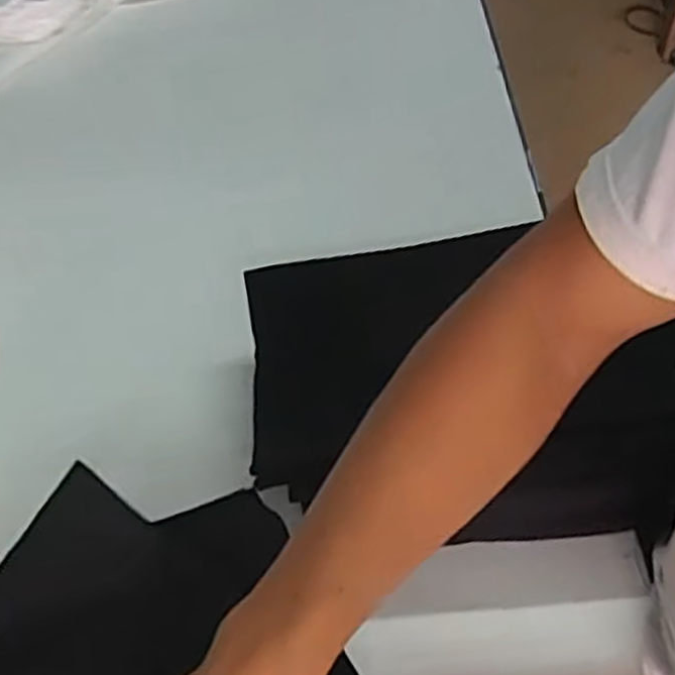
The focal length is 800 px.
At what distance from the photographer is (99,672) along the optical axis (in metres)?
0.462

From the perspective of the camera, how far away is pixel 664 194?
0.333 metres

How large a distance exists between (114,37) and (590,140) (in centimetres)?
147.1

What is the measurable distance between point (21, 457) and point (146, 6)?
2.246 feet

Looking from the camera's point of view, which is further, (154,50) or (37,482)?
(154,50)

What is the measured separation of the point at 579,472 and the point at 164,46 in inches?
31.57

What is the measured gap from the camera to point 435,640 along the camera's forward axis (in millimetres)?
584

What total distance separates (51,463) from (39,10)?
2.140 ft

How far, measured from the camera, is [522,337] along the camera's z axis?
0.388 m

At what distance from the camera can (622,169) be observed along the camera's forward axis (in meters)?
0.354

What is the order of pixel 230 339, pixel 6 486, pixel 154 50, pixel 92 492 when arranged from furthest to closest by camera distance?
pixel 154 50, pixel 230 339, pixel 6 486, pixel 92 492

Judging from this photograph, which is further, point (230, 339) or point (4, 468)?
point (230, 339)

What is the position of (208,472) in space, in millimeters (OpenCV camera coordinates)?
(-110, 115, 676)

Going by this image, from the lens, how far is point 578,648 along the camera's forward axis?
58.4 cm

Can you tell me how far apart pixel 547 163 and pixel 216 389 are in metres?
1.592

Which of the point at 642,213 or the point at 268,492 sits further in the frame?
the point at 268,492

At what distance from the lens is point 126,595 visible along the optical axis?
0.490m

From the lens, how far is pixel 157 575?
49.8cm

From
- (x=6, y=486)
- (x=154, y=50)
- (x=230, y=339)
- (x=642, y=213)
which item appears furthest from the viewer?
(x=154, y=50)

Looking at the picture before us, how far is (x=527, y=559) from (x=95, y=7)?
891 millimetres

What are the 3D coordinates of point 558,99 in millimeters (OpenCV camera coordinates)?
(586, -633, 2129)

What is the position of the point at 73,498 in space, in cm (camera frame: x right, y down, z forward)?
(-17.7, 10.8, 52.8)

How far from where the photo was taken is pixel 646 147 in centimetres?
34.4
